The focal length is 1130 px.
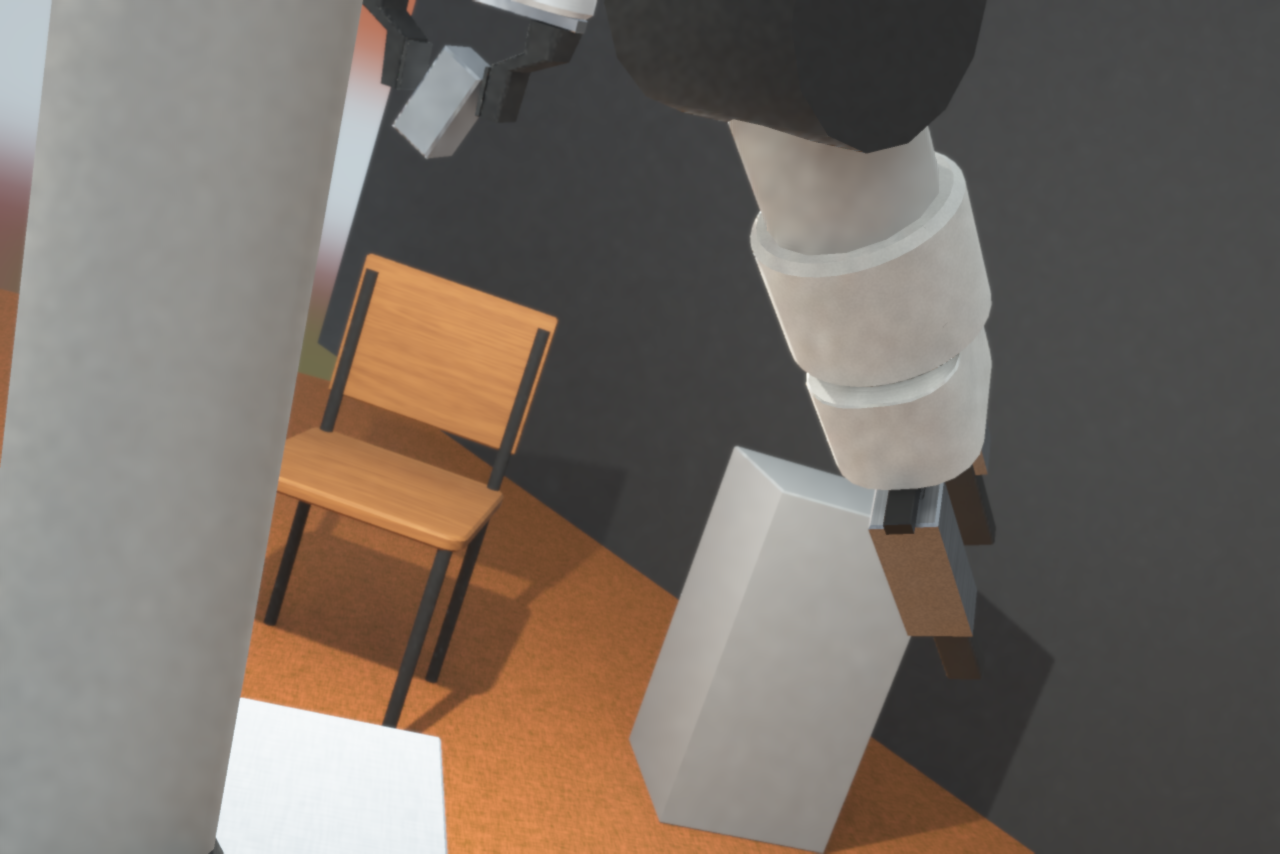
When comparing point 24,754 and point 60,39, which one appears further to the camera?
point 24,754

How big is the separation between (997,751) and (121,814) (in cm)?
279.5

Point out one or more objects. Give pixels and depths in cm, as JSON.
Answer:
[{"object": "block", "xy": [443, 103], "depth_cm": 54.4}]

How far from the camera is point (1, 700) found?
0.239 metres

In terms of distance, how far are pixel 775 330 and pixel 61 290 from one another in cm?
327.7

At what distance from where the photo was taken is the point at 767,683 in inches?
86.46

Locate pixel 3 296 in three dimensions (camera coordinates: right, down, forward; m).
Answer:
(-2.507, -0.514, 4.439)

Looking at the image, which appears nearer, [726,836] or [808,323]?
[808,323]

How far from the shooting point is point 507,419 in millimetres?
2384

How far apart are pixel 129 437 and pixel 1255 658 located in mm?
2611

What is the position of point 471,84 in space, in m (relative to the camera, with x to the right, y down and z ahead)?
(-0.080, -0.163, 0.537)

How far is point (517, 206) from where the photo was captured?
4490mm

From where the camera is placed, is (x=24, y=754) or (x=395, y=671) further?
(x=395, y=671)

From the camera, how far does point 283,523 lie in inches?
122.14

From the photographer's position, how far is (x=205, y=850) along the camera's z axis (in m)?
0.276

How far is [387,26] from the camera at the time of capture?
0.545 metres

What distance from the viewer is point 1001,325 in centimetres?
289.2
